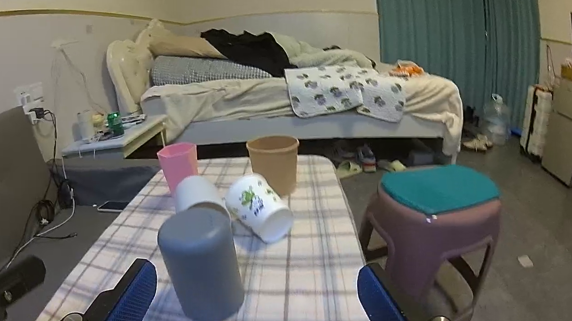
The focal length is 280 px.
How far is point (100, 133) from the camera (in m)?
1.20
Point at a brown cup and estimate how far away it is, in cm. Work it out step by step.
Location: (272, 154)
Opposite edges: (251, 165), (296, 165)
Apparent size = 296 - 251 = 45 px
True size ≈ 7.4 cm
Distance = focal length × true size / apparent size = 280 × 7.4 / 45 = 46.0 cm
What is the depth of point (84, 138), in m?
1.17
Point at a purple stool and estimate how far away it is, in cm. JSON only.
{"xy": [418, 241], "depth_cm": 46.3}
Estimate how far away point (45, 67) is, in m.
0.93
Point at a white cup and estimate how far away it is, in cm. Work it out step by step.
Location: (252, 199)
Opposite edges: (236, 182), (284, 236)
Apparent size = √((284 - 236)² + (236 - 182)²) = 72 px
True size ≈ 9.8 cm
Distance = focal length × true size / apparent size = 280 × 9.8 / 72 = 38.1 cm
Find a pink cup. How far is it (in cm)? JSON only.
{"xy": [178, 158], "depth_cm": 44.4}
